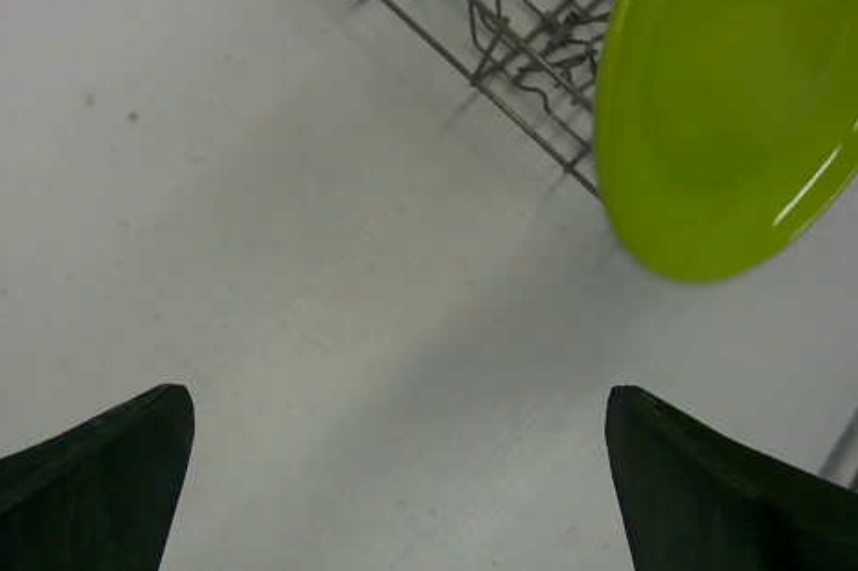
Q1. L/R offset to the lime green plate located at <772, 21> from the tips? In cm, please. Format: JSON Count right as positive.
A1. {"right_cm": 12.2}

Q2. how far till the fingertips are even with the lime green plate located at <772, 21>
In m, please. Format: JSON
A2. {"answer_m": 0.145}

